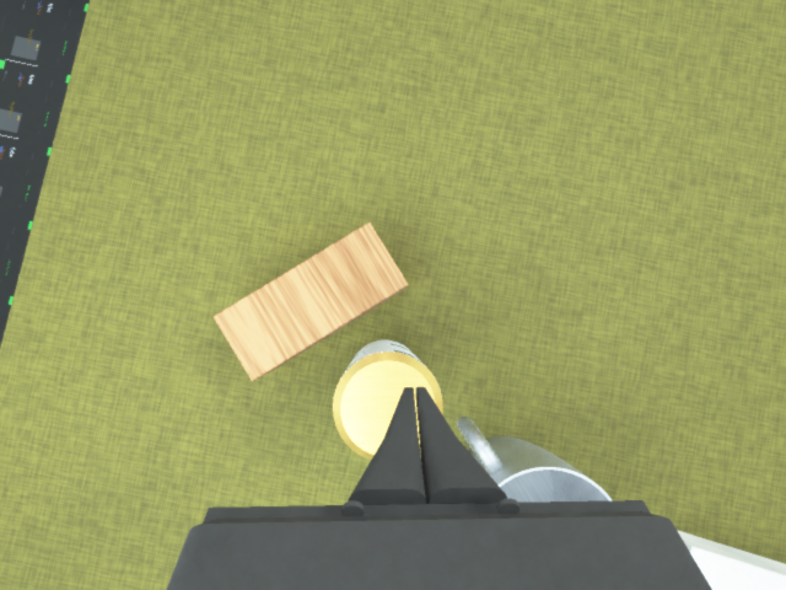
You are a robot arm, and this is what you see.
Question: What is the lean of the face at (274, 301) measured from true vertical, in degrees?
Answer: 90

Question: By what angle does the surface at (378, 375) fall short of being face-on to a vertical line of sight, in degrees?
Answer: 0

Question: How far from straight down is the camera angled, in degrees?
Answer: 3

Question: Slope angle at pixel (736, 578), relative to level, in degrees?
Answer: 0

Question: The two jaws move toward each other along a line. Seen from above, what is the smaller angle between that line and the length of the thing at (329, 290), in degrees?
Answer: 31

